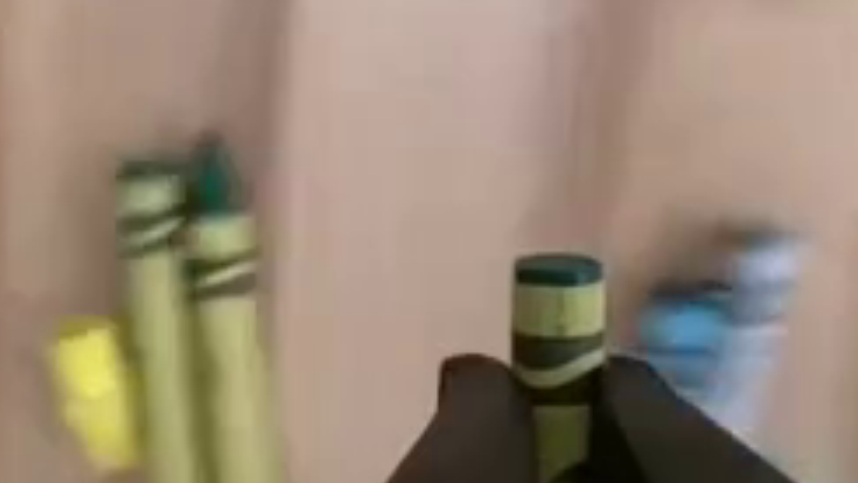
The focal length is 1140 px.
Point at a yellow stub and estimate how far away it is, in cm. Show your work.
Position in the image: (82, 355)
Edges: (79, 320), (112, 470)
Apparent span = √((112 − 79)² + (470 − 320)²) = 154 px
Physical span ≈ 2.4 cm
Distance from the camera = focal length × physical span / apparent span = 1140 × 2.4 / 154 = 17.8 cm
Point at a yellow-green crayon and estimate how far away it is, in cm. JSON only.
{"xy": [558, 281], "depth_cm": 10.1}
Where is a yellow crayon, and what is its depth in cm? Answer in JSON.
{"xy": [222, 229], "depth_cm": 16.6}
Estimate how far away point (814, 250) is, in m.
0.164
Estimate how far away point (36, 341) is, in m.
0.173
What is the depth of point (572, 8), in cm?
16.4
